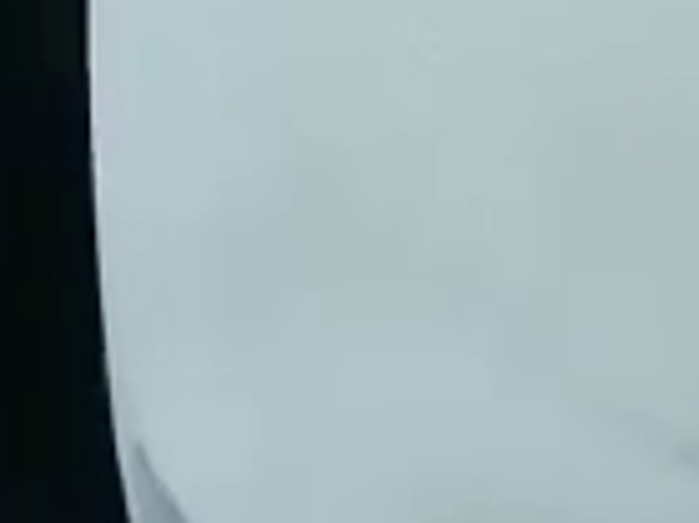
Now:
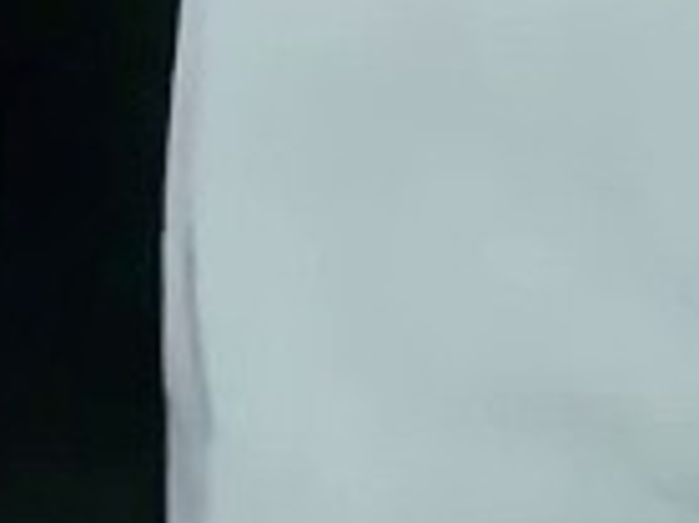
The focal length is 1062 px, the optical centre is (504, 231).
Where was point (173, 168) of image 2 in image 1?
[120, 358]
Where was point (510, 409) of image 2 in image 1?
[446, 522]
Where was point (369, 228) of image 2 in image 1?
[300, 378]
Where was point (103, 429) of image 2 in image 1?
out of view
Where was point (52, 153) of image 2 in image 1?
[14, 366]
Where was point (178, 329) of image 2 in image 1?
[151, 510]
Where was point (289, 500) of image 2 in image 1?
out of view
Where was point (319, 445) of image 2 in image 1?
out of view
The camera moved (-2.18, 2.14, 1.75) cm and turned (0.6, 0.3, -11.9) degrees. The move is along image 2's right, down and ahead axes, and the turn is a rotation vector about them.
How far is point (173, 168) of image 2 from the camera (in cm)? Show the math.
Match in image 1: (120, 358)
Lens distortion: too large to triangulate
Depth by eye: about 17.7 cm
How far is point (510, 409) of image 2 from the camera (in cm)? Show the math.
Match in image 1: (446, 522)
Lens distortion: too large to triangulate
Depth by eye: about 15.7 cm
